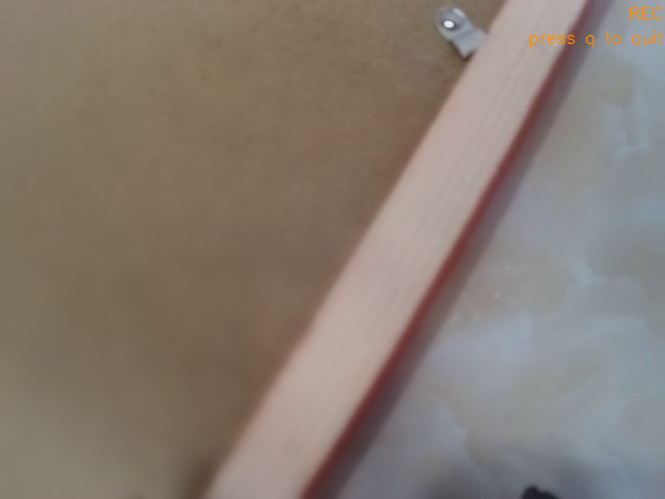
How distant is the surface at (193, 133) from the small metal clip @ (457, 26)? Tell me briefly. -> Just about 0.068 m.
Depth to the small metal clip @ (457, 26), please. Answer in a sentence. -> Its depth is about 0.120 m.
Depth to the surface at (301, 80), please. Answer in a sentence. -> It's about 0.121 m away.
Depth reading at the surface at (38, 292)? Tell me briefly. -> 0.122 m.
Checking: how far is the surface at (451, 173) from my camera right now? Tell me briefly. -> Approximately 0.106 m.
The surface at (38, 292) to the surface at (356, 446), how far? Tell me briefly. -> Just about 0.085 m.
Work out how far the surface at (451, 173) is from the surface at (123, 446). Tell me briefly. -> About 0.092 m, straight-line.
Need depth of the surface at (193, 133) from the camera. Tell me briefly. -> Roughly 0.123 m from the viewpoint.
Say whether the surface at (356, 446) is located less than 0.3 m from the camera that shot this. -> Yes
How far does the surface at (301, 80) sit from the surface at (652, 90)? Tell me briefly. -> approx 0.086 m
